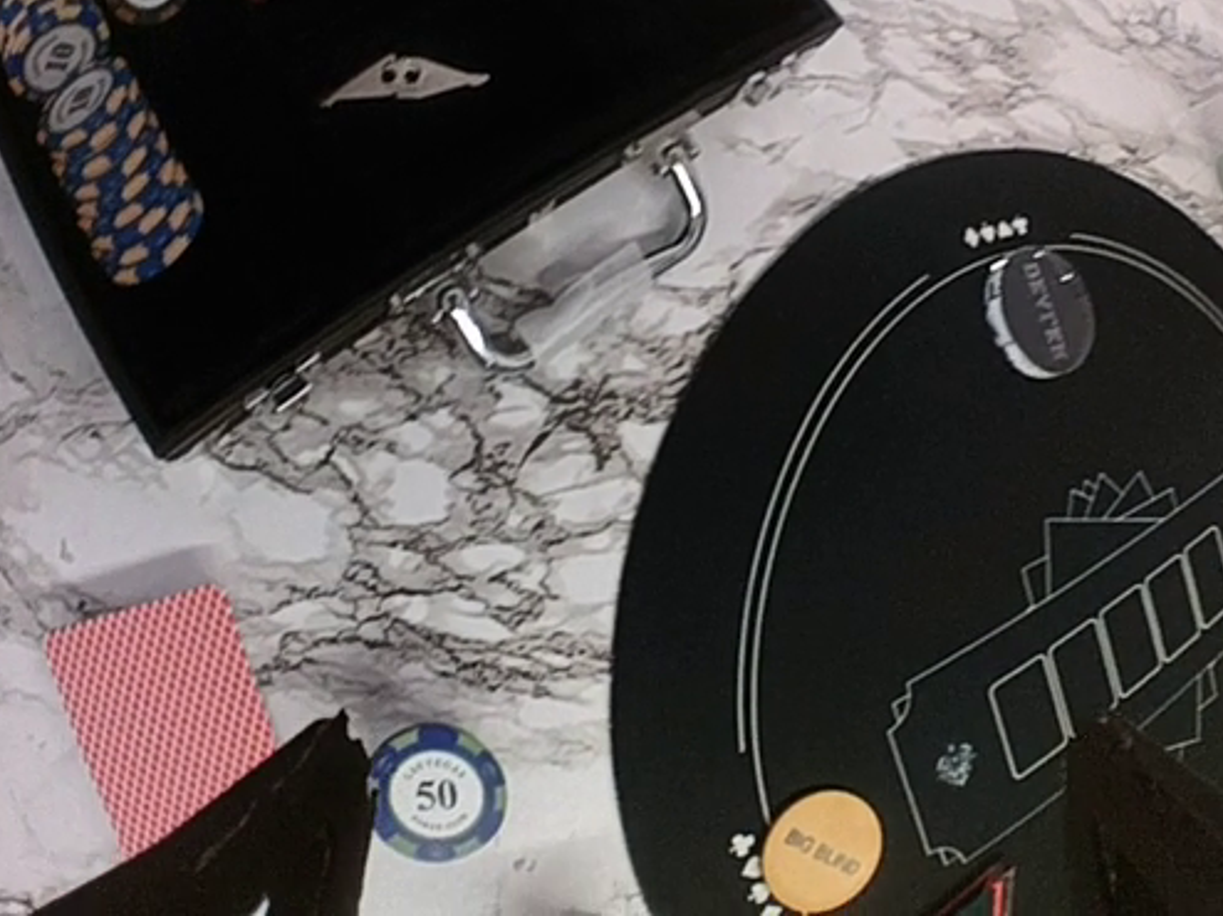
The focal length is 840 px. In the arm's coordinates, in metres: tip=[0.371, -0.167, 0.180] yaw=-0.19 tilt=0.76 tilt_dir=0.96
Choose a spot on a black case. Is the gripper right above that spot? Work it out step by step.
Black case: at (605, 43)
Spot straight below the gripper: (517, 635)
Gap right in the image ≈ 0.021 m
Gap up in the image ≈ 0.208 m
Image right, in the arm's axes = (cos(yaw), sin(yaw)) = (cos(-0.19), sin(-0.19)) = (0.982, -0.189)
Image up, in the arm's axes = (-sin(yaw), cos(yaw)) = (0.189, 0.982)
Move = gap right * image right + gap up * image up = 0.021 * (0.982, -0.189) + 0.208 * (0.189, 0.982) = (0.060, 0.200) m
Goal = tip + move = (0.371, -0.167) + (0.060, 0.200) = (0.431, 0.033) m
Distance to move = sqrt(0.060^2 + 0.200^2) = 0.209 m
Lined up (within 0.02 m)? 0.209 >= 0.02, so no
